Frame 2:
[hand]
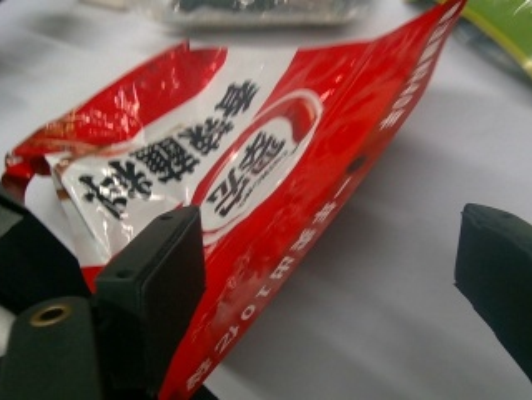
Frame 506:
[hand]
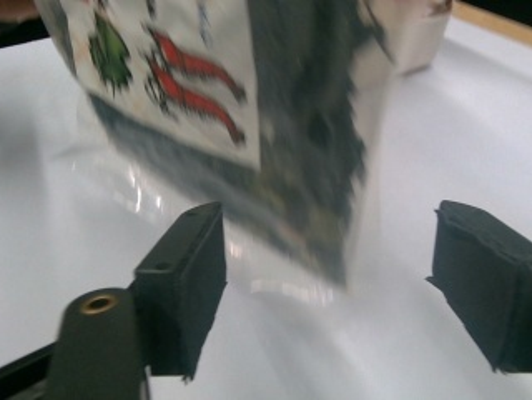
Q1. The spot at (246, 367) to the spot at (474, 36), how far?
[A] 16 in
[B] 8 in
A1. A

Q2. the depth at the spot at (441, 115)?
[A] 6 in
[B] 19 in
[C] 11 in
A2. C

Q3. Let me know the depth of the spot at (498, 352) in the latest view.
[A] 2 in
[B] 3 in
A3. B

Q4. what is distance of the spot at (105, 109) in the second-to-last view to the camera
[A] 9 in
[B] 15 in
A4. A

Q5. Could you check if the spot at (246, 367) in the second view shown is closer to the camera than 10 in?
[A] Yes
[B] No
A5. A

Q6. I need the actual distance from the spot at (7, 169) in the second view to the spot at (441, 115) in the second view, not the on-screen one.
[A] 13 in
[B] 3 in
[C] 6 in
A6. A

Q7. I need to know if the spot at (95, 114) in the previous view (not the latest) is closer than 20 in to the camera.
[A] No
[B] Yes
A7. B

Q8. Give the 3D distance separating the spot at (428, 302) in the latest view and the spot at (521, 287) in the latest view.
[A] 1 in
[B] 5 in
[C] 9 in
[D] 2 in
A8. B

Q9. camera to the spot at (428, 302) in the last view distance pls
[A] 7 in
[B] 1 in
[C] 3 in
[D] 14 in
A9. A

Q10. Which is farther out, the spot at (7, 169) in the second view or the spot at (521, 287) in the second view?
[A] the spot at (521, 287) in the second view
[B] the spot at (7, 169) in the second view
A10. B

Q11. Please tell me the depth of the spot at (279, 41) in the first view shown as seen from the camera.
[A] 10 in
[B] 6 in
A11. A

